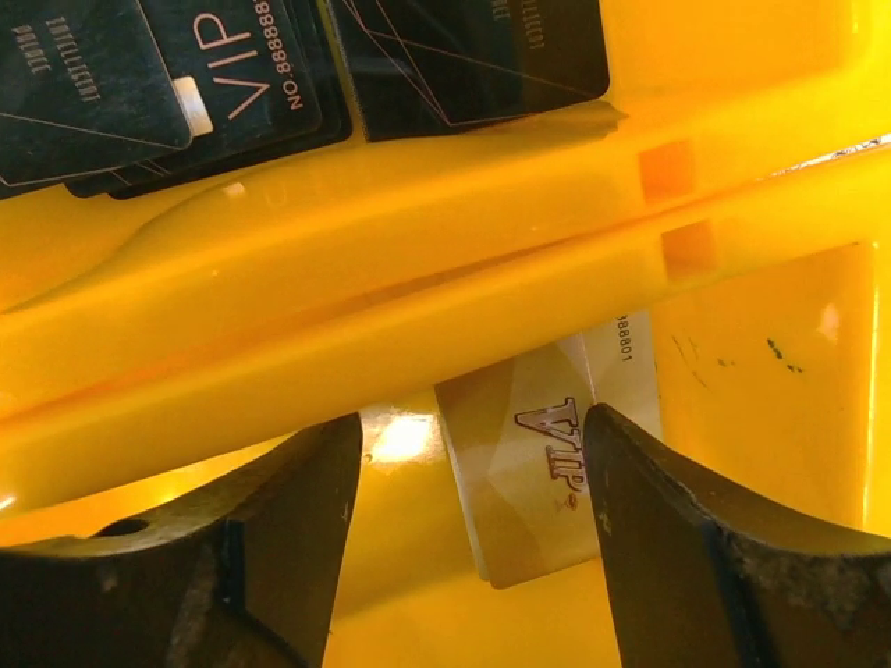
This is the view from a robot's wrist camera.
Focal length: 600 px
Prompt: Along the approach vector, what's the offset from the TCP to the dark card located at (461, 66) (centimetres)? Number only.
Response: 4

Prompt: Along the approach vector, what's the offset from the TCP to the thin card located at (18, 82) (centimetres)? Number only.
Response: 3

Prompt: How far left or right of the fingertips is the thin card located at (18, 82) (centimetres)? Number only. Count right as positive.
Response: -9

